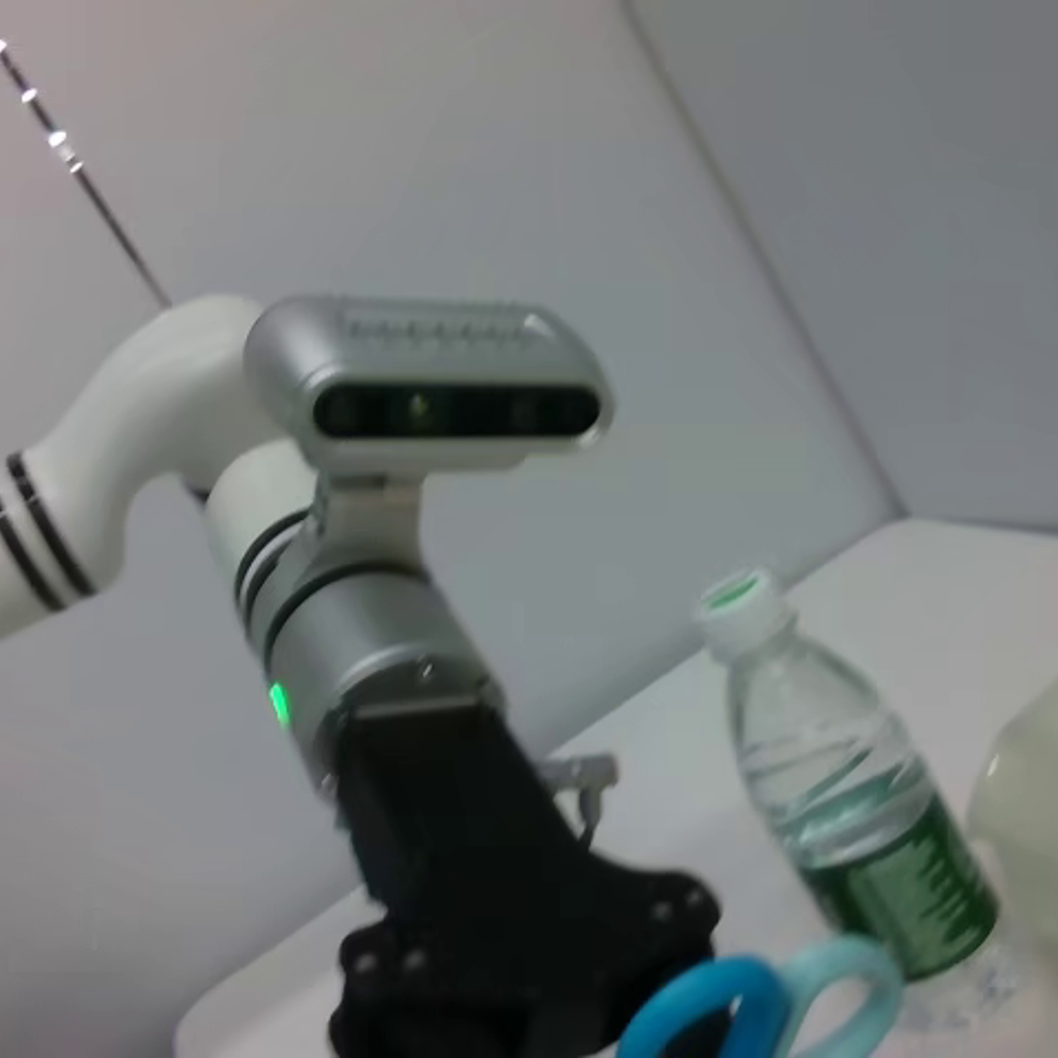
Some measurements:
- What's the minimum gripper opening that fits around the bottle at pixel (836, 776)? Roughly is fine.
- 56 millimeters.
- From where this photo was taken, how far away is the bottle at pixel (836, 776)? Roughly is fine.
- 453 millimeters.
